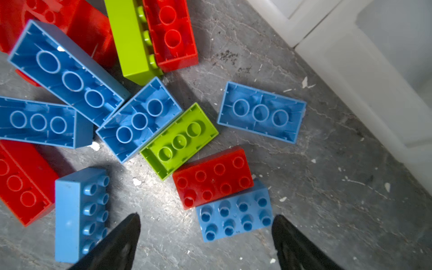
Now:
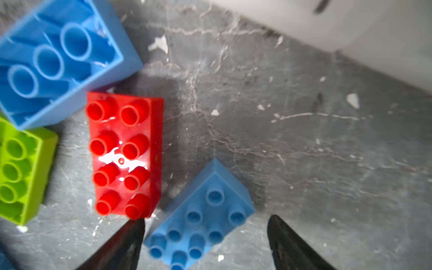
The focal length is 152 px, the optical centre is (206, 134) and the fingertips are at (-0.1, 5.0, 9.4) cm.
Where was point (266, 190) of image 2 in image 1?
[323, 222]
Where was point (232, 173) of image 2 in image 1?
[307, 202]
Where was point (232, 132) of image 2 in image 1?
[318, 176]
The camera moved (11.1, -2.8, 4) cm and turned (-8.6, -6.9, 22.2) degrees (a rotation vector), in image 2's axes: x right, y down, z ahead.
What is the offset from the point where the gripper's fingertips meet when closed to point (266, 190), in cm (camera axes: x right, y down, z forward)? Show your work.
Match in image 1: (323, 222)
Lens distortion: small
Corrected for the turn = (323, 222) rotated by (8.6, 6.9, -22.2) degrees = (370, 147)
Disparity in x = 370 − 266 = 104 px
Pixels from centre = 370 − 206 = 164 px
Depth = (focal length × move right − pixels from centre × move ahead) / disparity = (152 × 11.1 − 164 × 4) / 104 = (1687.2 − 656) / 104 = 1031.2 / 104 = 9.9 cm
Right of the camera ≈ 3.9 cm
Down from the camera ≈ 3.4 cm
From the fingertips = (right, down, depth) − fingertips = (3.9, 3.4, 9.9) − (-0.1, 5.0, 9.4) = (4.0, -1.6, 0.5) cm
Between the fingers? maybe
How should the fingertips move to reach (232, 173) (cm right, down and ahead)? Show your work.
Match in image 1: (307, 202)
Lens distortion: small
Corrected for the turn = (307, 202) rotated by (8.6, 6.9, -22.2) degrees = (347, 134)
Disparity in x = 347 − 232 = 115 px
Pixels from centre = 347 − 206 = 141 px
Depth = (focal length × move right − pixels from centre × move ahead) / disparity = (152 × 11.1 − 141 × 4) / 115 = (1687.2 − 564) / 115 = 1123.2 / 115 = 9.8 cm
Right of the camera = (x − centre x) × depth / focal length = (232 − 206) × 9.8 / 152 = 1.7 cm
Down from the camera = (y − centre y) × depth / focal length = (173 − 134) × 9.8 / 152 = 2.5 cm
From the fingertips = (right, down, depth) − fingertips = (1.7, 2.5, 9.8) − (-0.1, 5.0, 9.4) = (1.8, -2.5, 0.4) cm
Between the fingers? no
